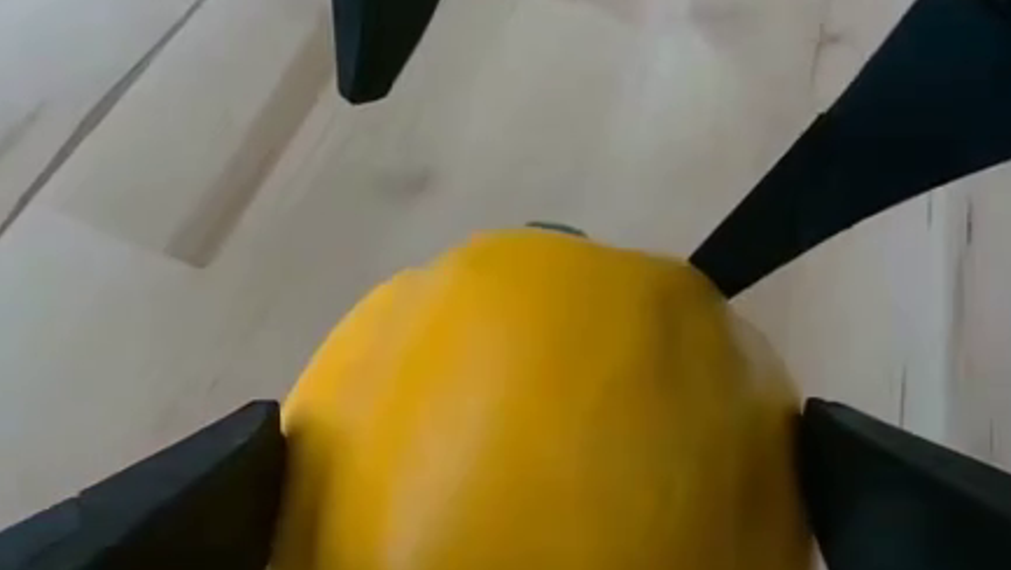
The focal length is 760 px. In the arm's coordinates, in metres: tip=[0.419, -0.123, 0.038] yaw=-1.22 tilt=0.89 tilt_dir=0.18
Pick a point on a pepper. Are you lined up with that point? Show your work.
Pepper: pixel (535, 456)
Spot straight below the gripper: (543, 433)
Offset right in the picture ≈ -0.008 m
Offset up in the picture ≈ -0.011 m
Picture right, in the arm's axes = (cos(yaw), sin(yaw)) = (cos(-1.22), sin(-1.22)) = (0.344, -0.939)
Picture up, in the arm's axes = (-sin(yaw), cos(yaw)) = (0.939, 0.344)
Move = offset right * picture right + offset up * picture up = -0.008 * (0.344, -0.939) + (-0.011) * (0.939, 0.344) = (-0.013, 0.004) m
Target = tip + move = (0.419, -0.123) + (-0.013, 0.004) = (0.406, -0.119) m
Length of the move = sqrt((-0.013)^2 + 0.004^2) = 0.014 m
Lined up (within 0.02 m)? 0.014 < 0.02, so yes
